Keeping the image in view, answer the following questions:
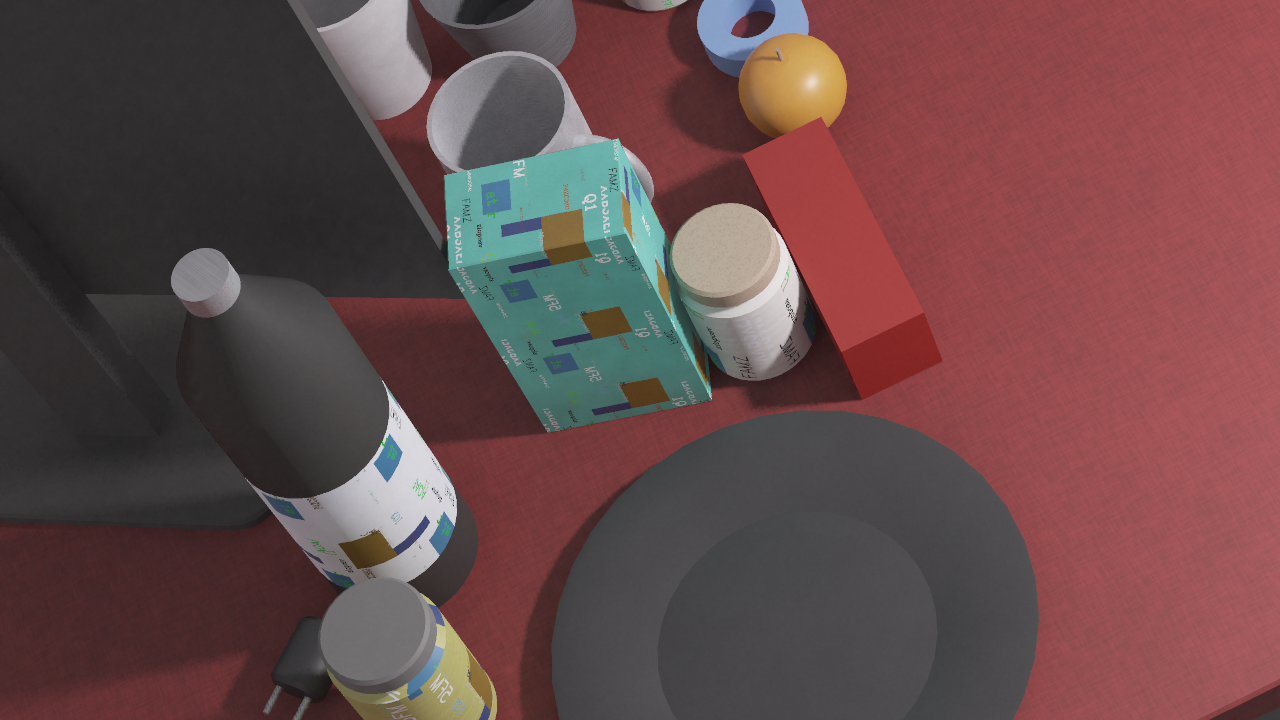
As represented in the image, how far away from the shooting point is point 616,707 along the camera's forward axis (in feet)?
5.886

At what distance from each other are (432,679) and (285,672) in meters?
0.135

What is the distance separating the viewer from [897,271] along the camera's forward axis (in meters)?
1.827

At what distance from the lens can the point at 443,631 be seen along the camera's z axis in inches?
68.69

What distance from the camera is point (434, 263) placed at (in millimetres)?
1769

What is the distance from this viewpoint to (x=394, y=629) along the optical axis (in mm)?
1731

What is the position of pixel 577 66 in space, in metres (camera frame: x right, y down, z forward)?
(-0.038, -0.177, 2.021)

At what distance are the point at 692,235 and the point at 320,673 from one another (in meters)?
0.315

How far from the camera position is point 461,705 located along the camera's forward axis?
177.4 cm

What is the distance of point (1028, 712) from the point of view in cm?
174.3

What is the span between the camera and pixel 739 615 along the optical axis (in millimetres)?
1809

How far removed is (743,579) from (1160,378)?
0.250 meters

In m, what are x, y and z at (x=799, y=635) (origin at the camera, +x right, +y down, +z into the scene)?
(0.085, 0.147, 1.794)

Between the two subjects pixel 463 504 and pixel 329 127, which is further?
pixel 463 504

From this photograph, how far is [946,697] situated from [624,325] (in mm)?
263

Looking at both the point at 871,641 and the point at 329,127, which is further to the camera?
the point at 871,641

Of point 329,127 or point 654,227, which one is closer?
point 329,127

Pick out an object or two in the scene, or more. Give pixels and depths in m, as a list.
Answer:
- block [843,258]: 1.840 m
- bottle [317,430]: 1.691 m
